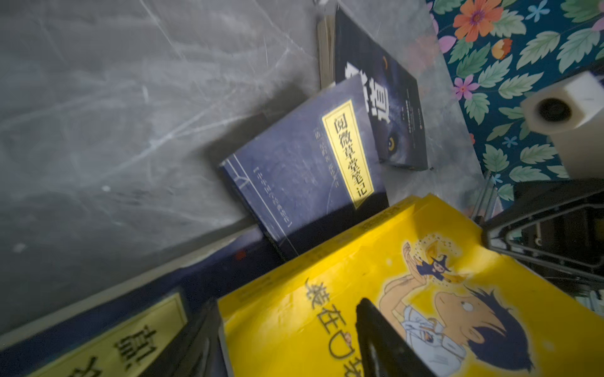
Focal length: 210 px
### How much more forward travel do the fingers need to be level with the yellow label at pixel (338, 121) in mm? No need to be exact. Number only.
118

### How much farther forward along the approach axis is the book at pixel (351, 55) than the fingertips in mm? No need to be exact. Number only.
221

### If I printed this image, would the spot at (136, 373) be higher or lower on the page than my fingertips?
lower

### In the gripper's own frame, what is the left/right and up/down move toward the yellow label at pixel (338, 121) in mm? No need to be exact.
39 to the right and 57 up

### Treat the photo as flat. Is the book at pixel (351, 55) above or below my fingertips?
above

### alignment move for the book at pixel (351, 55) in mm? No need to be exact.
69 to the right and 108 up

